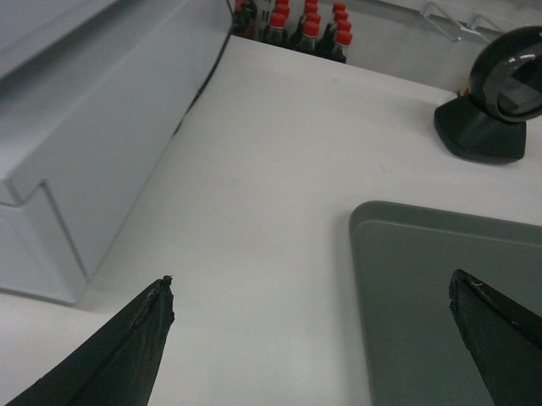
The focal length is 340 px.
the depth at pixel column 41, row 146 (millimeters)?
About 135 mm from the camera.
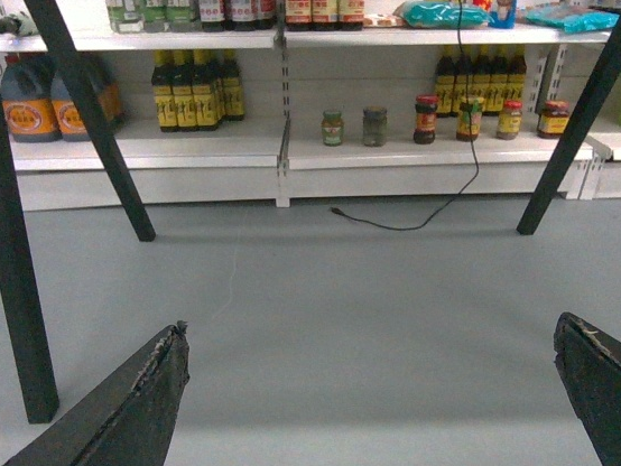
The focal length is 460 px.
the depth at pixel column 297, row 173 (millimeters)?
About 1334 mm from the camera.
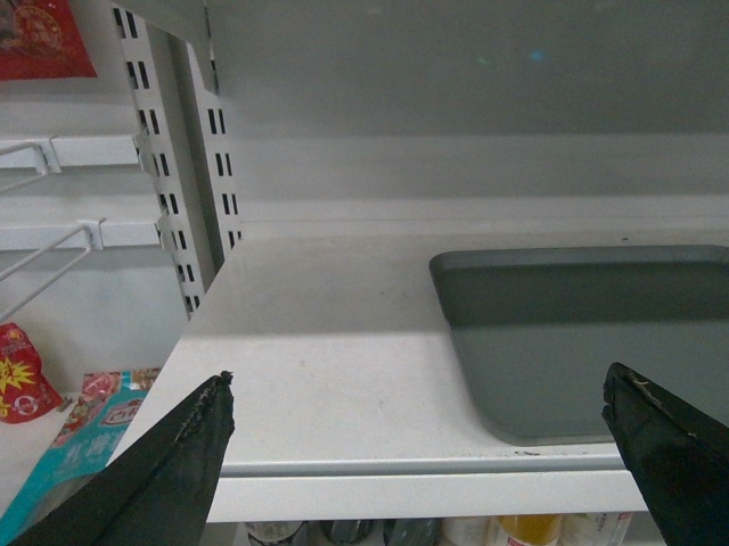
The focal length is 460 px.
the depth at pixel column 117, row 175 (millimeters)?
About 536 mm from the camera.
